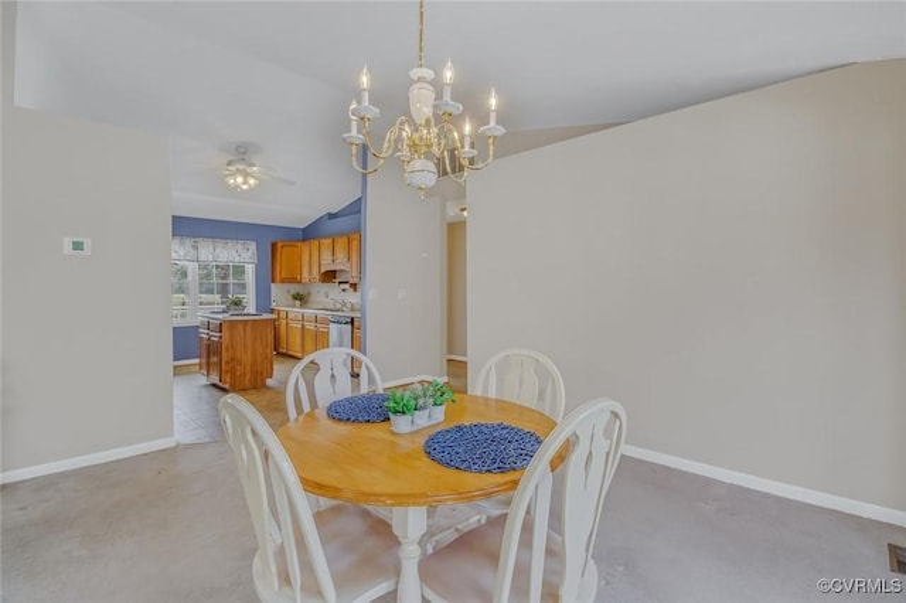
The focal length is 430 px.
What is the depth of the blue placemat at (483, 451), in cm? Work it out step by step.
Edges: (423, 446), (540, 446)
Physical size ≈ 39.2 cm
Size in the image = 540 - 423 = 117 px
Distance from the camera = focal length × physical size / size in the image = 430 × 39.2 / 117 = 144.1 cm
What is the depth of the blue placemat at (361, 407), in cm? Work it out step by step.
Edges: (326, 410), (387, 407)
Physical size ≈ 26.1 cm
Size in the image = √((387 - 326)² + (410 - 407)²) = 61 px
Distance from the camera = focal length × physical size / size in the image = 430 × 26.1 / 61 = 184.0 cm
